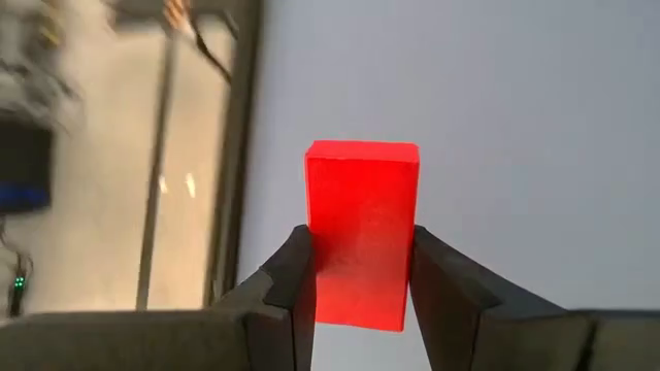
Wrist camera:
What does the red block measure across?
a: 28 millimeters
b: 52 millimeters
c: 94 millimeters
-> a
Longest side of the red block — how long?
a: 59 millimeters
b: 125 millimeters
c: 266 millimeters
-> a
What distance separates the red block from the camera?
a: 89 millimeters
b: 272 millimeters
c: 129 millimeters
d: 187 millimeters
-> a
